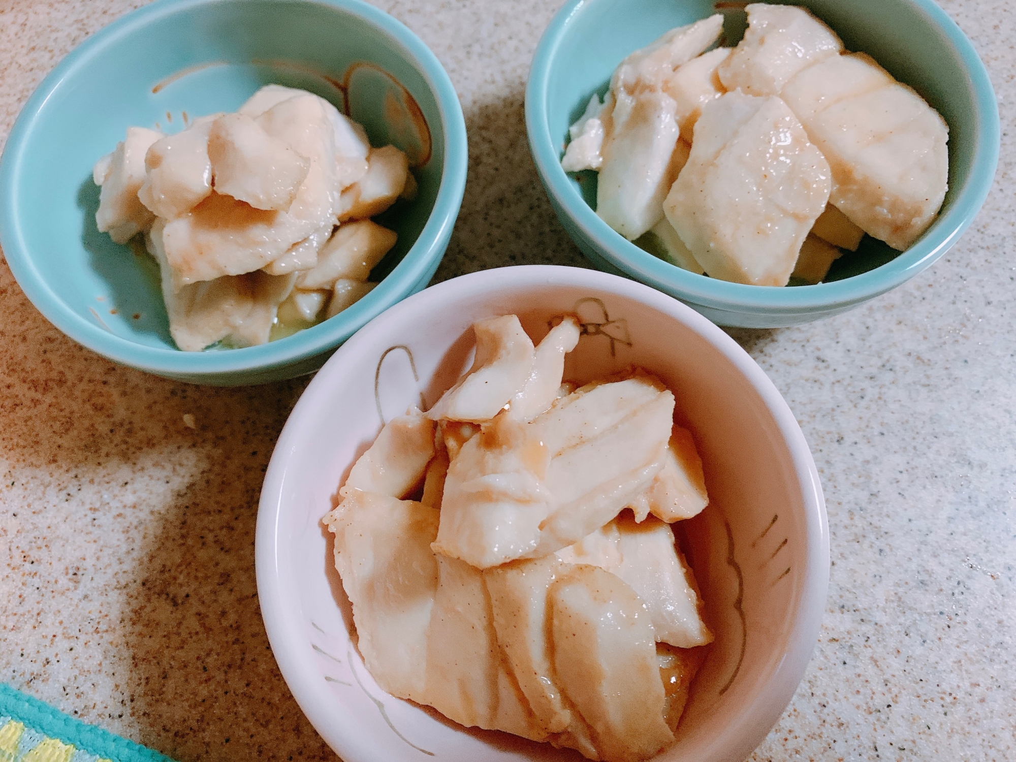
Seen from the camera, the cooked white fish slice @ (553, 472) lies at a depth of 17 cm.
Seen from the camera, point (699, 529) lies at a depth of 20 cm.
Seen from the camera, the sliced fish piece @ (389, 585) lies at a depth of 17 cm.
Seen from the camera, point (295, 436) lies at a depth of 17 cm.
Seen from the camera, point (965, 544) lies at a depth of 22 cm.
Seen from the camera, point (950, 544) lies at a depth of 22 cm.
